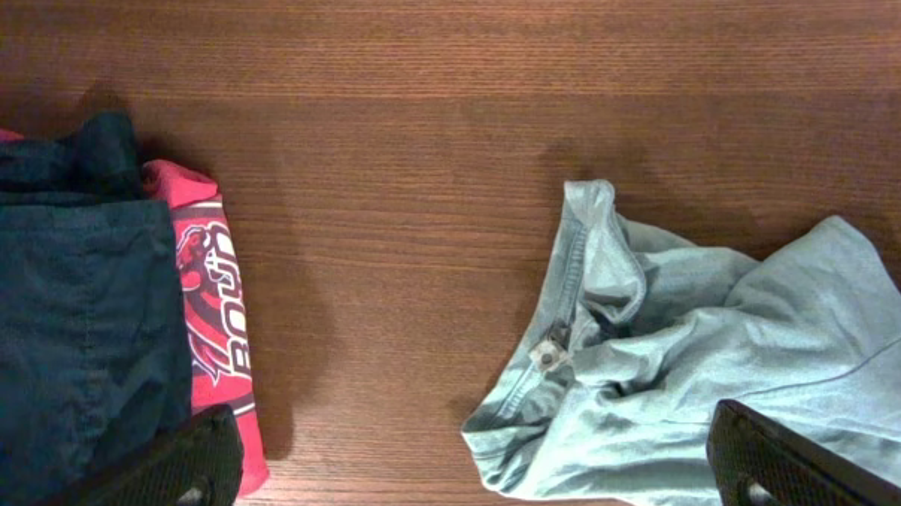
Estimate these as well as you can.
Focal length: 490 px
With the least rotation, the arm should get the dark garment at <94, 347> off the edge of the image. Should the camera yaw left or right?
Right
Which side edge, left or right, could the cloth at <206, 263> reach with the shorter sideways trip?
Left
